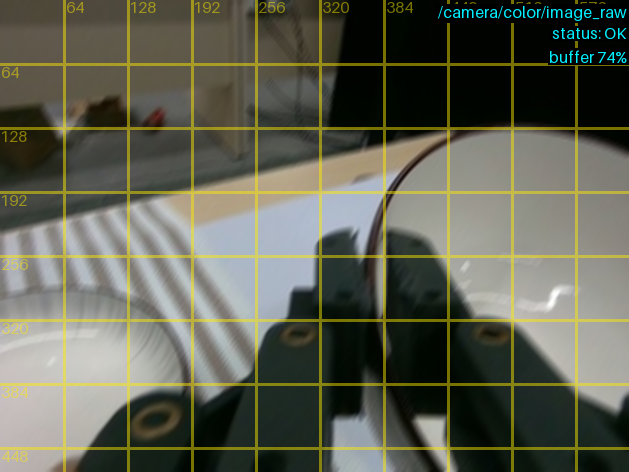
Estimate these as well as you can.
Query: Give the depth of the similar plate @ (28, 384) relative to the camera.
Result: 28 centimeters
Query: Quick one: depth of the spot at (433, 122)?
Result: 158 centimeters
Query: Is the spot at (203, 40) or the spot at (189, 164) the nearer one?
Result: The spot at (203, 40)
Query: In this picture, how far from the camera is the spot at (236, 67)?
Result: 167 centimeters
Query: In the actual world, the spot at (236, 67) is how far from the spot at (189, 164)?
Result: 45 centimeters
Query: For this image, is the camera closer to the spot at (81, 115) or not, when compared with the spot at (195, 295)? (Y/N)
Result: N
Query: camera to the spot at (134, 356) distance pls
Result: 29 centimeters
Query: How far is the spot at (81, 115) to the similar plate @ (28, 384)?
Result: 203 centimeters
